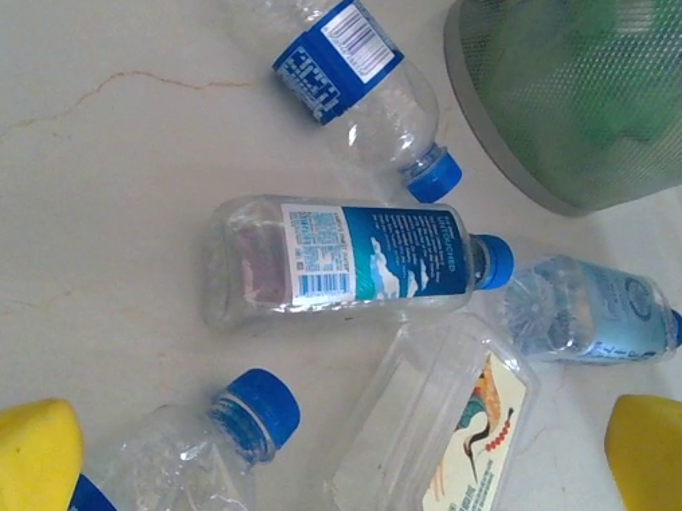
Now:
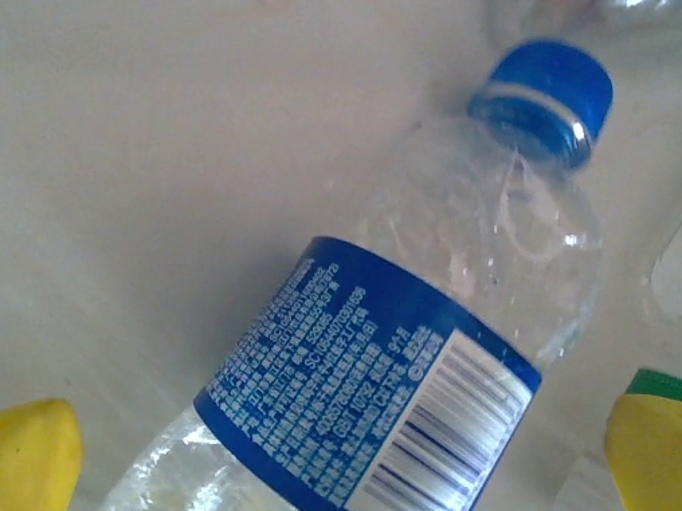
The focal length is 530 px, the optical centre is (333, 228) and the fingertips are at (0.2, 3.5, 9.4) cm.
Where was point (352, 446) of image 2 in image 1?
out of view
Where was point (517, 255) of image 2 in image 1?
[189, 510]
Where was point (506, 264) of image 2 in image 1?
out of view
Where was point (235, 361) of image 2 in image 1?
out of view
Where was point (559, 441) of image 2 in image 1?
out of view
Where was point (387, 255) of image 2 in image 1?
[104, 487]
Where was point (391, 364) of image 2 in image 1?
out of view
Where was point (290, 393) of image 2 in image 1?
out of view
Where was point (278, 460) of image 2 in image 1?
out of view
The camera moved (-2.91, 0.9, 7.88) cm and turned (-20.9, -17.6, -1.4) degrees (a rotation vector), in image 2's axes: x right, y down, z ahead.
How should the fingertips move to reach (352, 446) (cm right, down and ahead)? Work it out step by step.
In image 1: out of view, so can't triangulate
Depth ≈ 8.0 cm
Right of the camera = (x - centre x) × depth / focal length = (352 - 333) × 8.0 / 530 = 0.3 cm
Down from the camera = (y - centre y) × depth / focal length = (446 - 228) × 8.0 / 530 = 3.3 cm
From the fingertips = (right, down, depth) - fingertips = (0.3, 3.3, 8.0) - (0.2, 3.5, 9.4) = (0.1, -0.2, -1.4) cm
If I closed now, would that point be between the fingertips? yes
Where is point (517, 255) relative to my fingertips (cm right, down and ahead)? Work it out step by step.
In image 1: (189, 510)
Lens distortion: small
With the camera's turn undone = (189, 510) rotated by (20.9, 17.6, 1.4) degrees = (359, 287)
Parallax in x = 359 - 517 = -158 px
Pixels from centre = 359 - 333 = 26 px
Depth = (focal length × move right - pixels from centre × move ahead) / parallax = (530 × (-2.91) - 26 × 7.88) / (-158) = (-1542.3 - 204.88) / (-158) = -1747.18 / (-158) = 11.1 cm
Right of the camera = (x - centre x) × depth / focal length = (517 - 333) × 11.1 / 530 = 3.9 cm
Down from the camera = (y - centre y) × depth / focal length = (255 - 228) × 11.1 / 530 = 0.6 cm
From the fingertips = (right, down, depth) - fingertips = (3.9, 0.6, 11.1) - (0.2, 3.5, 9.4) = (3.7, -2.9, 1.7) cm
If I closed now, would that point be between the fingertips? no
